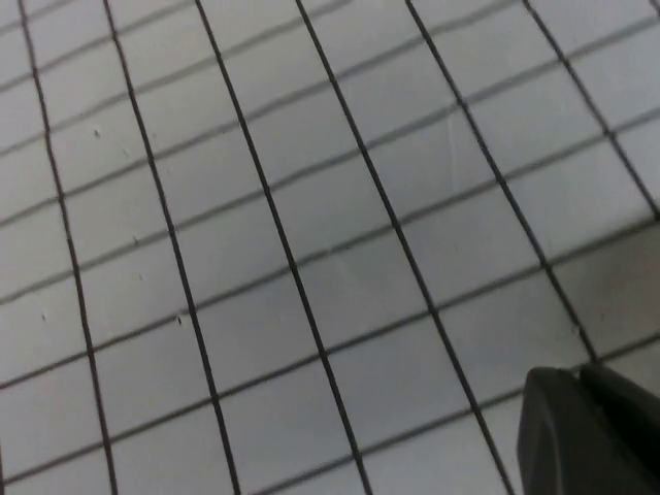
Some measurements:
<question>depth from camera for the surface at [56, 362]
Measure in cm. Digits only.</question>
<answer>28.3</answer>
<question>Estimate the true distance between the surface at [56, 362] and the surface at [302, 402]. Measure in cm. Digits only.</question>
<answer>11.6</answer>
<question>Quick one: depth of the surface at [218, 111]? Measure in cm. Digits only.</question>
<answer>31.4</answer>
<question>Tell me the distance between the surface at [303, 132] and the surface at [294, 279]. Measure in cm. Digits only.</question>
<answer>7.5</answer>
